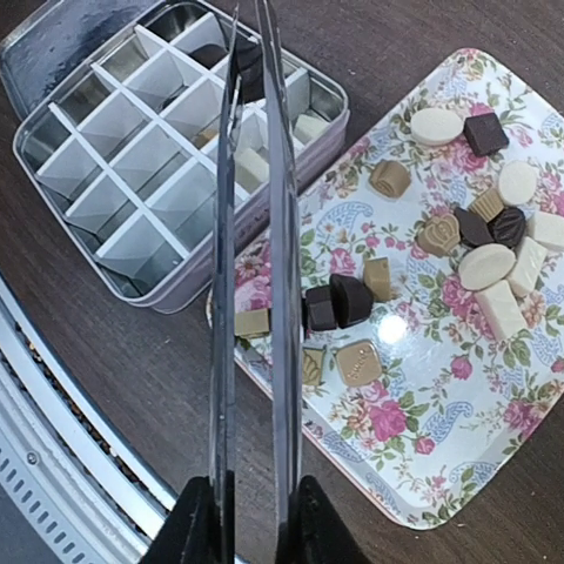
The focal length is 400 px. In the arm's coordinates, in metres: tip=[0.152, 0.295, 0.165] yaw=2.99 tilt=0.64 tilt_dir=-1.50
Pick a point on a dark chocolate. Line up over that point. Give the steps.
Dark chocolate: pixel (508, 226)
Going straight down, the gripper lands at: (253, 492)
Offset right in the picture ≈ 0.147 m
Offset up in the picture ≈ 0.109 m
Picture right, in the arm's axes = (cos(yaw), sin(yaw)) = (cos(2.99), sin(2.99)) = (-0.989, 0.151)
Picture up, in the arm's axes = (-sin(yaw), cos(yaw)) = (-0.151, -0.989)
Move = offset right × picture right + offset up × picture up = 0.147 × (-0.989, 0.151) + 0.109 × (-0.151, -0.989) = (-0.162, -0.086) m
New position = tip + move = (0.152, 0.295) + (-0.162, -0.086) = (-0.010, 0.209) m
Distance to move = √((-0.162)² + (-0.086)²) = 0.183 m
Lined up before the move (within 0.02 m)? 0.183 ≥ 0.02, so no
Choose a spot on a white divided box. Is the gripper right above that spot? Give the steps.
White divided box: pixel (132, 147)
Going straight down, the gripper lands at: (253, 492)
Offset right in the picture ≈ -0.091 m
Offset up in the picture ≈ 0.167 m
Picture right, in the arm's axes = (cos(yaw), sin(yaw)) = (cos(2.99), sin(2.99)) = (-0.989, 0.151)
Picture up, in the arm's axes = (-sin(yaw), cos(yaw)) = (-0.151, -0.989)
Move = offset right × picture right + offset up × picture up = -0.091 × (-0.989, 0.151) + 0.167 × (-0.151, -0.989) = (0.065, -0.179) m
New position = tip + move = (0.152, 0.295) + (0.065, -0.179) = (0.217, 0.116) m
Distance to move = √(0.065² + (-0.179)²) = 0.190 m
Lined up (within 0.02 m)? 0.190 ≥ 0.02, so no
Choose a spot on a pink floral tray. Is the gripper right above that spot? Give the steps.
Pink floral tray: pixel (420, 437)
Going straight down, the gripper lands at: (253, 492)
Offset right in the picture ≈ 0.081 m
Offset up in the picture ≈ -0.019 m, ignoring height (the point only appears above the landing spot because of the viewpoint)
Picture right, in the arm's axes = (cos(yaw), sin(yaw)) = (cos(2.99), sin(2.99)) = (-0.989, 0.151)
Picture up, in the arm's axes = (-sin(yaw), cos(yaw)) = (-0.151, -0.989)
Move = offset right × picture right + offset up × picture up = 0.081 × (-0.989, 0.151) + (-0.019) × (-0.151, -0.989) = (-0.077, 0.031) m
New position = tip + move = (0.152, 0.295) + (-0.077, 0.031) = (0.075, 0.326) m
Distance to move = √((-0.077)² + 0.031²) = 0.083 m
Lined up (within 0.02 m)? 0.083 ≥ 0.02, so no
